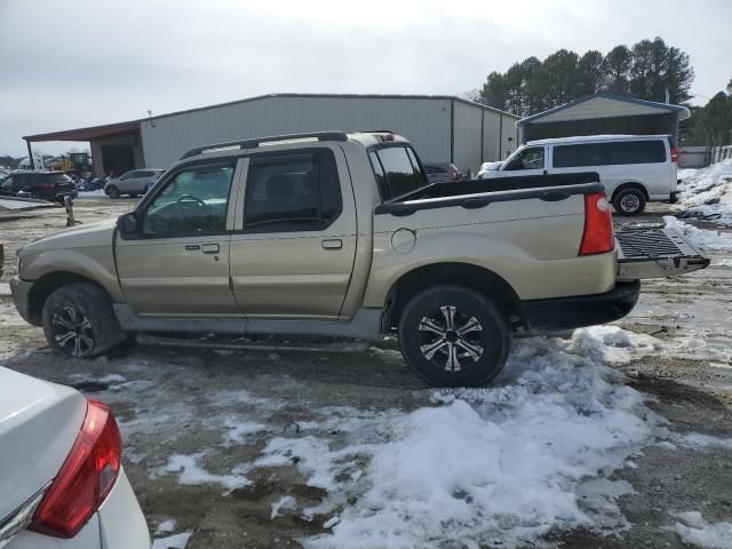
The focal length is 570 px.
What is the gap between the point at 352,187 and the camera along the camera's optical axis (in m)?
4.34

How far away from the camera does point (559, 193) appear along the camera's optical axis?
384 cm

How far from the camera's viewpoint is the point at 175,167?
4.87 meters

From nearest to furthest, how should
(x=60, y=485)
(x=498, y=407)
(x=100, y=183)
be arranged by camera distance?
(x=60, y=485)
(x=498, y=407)
(x=100, y=183)

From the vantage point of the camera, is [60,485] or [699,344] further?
[699,344]

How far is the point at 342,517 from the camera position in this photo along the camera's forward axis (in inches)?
114

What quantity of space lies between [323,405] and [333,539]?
1545mm

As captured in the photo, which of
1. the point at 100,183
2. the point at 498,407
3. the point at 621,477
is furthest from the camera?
the point at 100,183

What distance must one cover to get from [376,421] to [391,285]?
100 centimetres

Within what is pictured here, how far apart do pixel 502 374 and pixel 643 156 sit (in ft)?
40.9

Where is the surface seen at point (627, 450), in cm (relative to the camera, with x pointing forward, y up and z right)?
(340, -104, 156)

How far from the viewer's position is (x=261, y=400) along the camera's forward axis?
4.38m

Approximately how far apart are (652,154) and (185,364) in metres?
13.6

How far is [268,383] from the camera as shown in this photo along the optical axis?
4.72m

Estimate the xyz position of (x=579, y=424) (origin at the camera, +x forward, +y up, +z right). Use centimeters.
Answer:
(360, -95, 134)

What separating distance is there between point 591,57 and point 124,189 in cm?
5417

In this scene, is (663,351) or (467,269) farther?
(663,351)

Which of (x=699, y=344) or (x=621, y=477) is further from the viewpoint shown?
(x=699, y=344)

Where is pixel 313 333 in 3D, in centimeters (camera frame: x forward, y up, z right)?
(457, -47, -42)

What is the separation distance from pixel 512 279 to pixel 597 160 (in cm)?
1243

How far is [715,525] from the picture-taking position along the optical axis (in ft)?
8.93

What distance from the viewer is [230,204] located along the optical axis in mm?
4652

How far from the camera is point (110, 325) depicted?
5.24 metres
